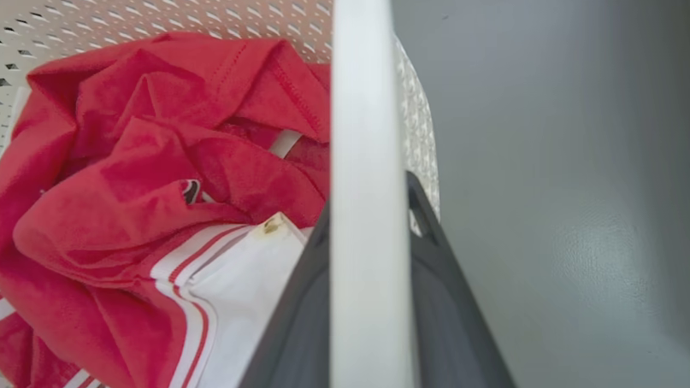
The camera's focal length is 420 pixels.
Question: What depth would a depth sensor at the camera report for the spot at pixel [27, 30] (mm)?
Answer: 197 mm

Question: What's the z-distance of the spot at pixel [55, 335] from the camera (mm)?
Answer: 187 mm

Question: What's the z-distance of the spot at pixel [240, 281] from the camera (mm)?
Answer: 165 mm

